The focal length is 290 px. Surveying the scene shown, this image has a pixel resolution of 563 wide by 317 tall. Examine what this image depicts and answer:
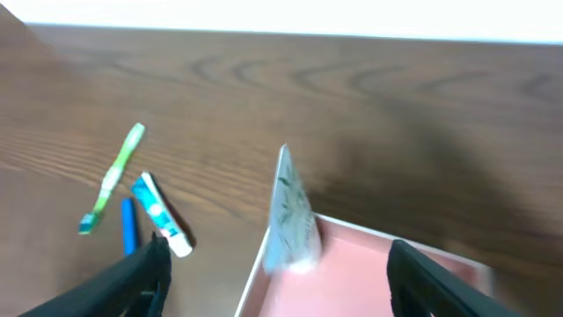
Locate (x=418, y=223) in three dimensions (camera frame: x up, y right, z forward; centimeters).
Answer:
(-8.0, 17.0, 34.6)

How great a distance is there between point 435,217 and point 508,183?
0.102m

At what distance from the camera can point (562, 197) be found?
1.095 feet

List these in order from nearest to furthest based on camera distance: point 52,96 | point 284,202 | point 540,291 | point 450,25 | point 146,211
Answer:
1. point 284,202
2. point 540,291
3. point 146,211
4. point 450,25
5. point 52,96

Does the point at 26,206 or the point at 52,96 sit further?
the point at 52,96

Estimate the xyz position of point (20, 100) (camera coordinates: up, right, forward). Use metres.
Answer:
(0.110, -0.501, 0.549)

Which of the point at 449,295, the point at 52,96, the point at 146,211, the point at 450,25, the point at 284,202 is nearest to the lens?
the point at 449,295

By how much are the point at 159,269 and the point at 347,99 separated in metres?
0.397

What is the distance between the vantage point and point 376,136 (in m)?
0.402

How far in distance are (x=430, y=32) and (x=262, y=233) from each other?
406 mm

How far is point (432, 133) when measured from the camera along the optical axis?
1.288 feet

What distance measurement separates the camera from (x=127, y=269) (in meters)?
0.070

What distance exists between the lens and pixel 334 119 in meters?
0.426

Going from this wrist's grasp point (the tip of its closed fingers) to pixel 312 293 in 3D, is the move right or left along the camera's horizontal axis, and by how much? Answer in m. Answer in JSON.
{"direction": "right", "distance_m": 0.039}

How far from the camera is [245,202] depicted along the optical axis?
390mm

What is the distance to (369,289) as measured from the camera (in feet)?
1.052

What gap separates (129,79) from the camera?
528 millimetres

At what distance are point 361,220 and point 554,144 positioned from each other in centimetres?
26.7

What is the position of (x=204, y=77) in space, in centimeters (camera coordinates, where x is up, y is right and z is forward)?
(14.1, -13.1, 50.1)

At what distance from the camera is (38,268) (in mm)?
393

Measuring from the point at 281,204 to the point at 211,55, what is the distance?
425 mm

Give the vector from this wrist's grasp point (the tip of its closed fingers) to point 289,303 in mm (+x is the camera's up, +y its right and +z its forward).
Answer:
(-133, 13, 233)

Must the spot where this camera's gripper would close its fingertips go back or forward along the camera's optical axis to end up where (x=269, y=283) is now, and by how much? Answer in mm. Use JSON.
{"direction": "forward", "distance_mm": 237}

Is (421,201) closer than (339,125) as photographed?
Yes

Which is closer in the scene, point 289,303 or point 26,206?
point 289,303

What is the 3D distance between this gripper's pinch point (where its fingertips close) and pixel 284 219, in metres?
0.086

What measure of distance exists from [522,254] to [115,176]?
53.8cm
